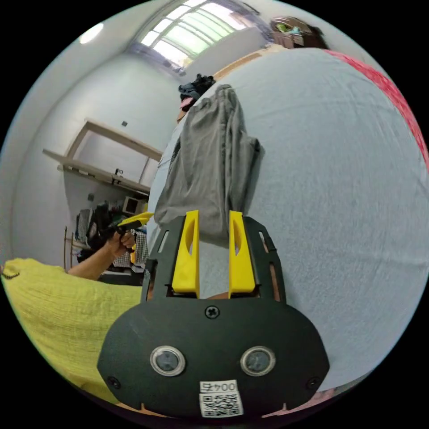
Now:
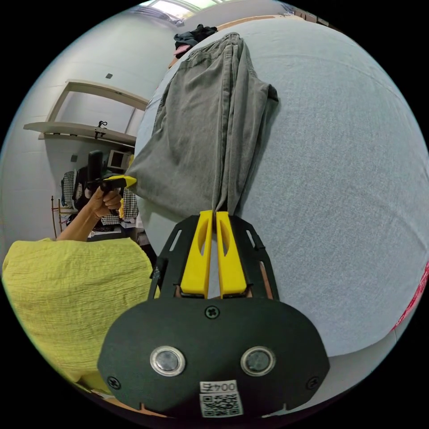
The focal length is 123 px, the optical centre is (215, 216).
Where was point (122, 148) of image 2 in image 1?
[136, 195]
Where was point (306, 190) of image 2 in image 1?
[285, 260]
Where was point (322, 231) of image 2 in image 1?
[302, 293]
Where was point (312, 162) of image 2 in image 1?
[290, 234]
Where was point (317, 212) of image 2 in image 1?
[295, 278]
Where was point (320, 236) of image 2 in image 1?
[300, 297]
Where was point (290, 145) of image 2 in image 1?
[272, 220]
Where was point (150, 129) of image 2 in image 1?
[161, 190]
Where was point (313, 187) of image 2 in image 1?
[292, 257]
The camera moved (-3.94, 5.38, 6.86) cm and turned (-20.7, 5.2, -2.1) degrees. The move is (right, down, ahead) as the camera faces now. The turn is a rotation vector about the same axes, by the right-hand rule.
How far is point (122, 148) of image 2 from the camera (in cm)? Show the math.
Same point in image 1: (136, 195)
Lens distortion: too large to triangulate
Estimated depth ~ 198.7 cm
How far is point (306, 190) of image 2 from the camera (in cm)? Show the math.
Same point in image 1: (285, 260)
Lens distortion: too large to triangulate
Estimated depth ~ 17.9 cm
